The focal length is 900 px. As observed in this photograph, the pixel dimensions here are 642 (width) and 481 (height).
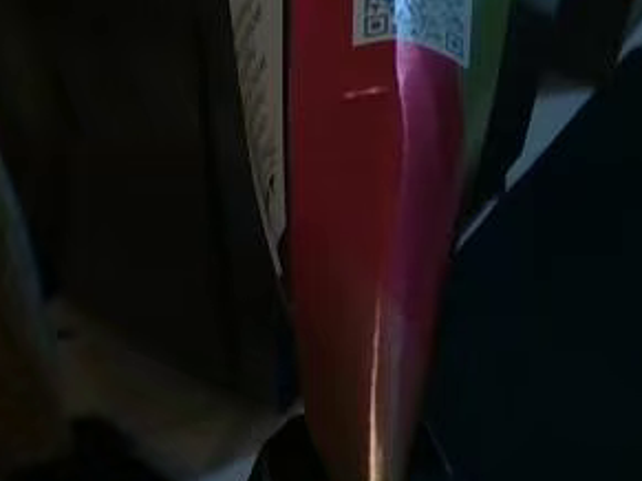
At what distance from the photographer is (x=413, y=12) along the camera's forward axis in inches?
3.88

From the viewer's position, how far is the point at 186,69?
0.622 metres

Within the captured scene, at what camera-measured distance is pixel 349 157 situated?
0.093 meters

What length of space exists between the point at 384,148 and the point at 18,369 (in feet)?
1.052

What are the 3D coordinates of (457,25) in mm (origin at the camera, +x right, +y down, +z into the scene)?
(15, -24, 102)

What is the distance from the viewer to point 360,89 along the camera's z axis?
0.313 ft

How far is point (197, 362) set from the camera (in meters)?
0.902

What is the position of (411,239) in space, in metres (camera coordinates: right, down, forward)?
(0.009, 0.000, 0.087)

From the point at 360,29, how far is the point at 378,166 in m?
0.017

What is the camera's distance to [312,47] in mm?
101

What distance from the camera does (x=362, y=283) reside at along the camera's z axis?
0.277 feet

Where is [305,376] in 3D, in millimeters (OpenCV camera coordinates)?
(-2, 13, 85)

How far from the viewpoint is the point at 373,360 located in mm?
80

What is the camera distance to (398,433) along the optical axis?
0.078 m
